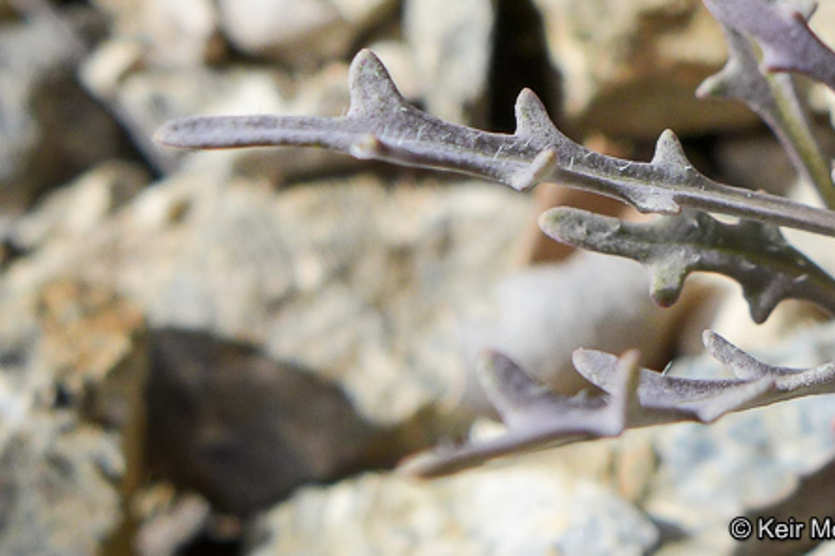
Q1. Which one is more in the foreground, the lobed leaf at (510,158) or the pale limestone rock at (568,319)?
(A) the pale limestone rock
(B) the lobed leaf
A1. B

